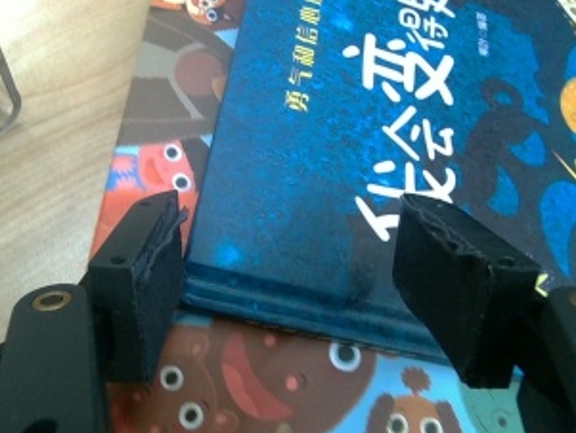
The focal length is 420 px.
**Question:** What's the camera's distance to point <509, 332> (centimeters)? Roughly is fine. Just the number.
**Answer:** 7

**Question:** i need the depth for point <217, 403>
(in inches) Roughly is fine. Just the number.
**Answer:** 4

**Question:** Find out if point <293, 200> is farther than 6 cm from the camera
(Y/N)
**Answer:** Y

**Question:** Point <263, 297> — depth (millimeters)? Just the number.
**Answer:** 101

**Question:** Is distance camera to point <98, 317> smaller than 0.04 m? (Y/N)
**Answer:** N

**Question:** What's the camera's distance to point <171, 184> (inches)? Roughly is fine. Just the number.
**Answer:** 5

